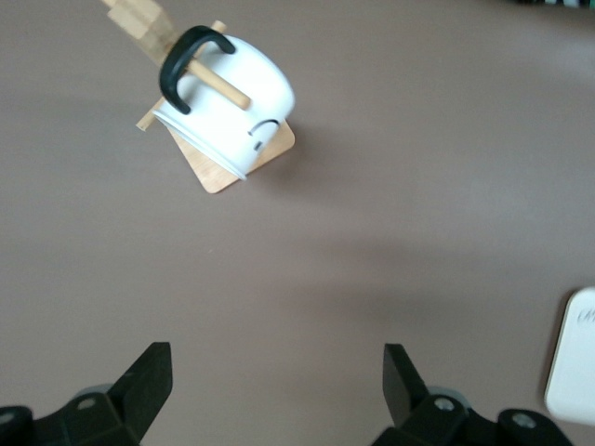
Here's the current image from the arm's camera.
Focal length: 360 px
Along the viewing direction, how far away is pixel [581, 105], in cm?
57 cm
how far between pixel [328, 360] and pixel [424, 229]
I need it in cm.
27 cm
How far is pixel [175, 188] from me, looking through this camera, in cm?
57 cm
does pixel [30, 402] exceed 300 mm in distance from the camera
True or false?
True
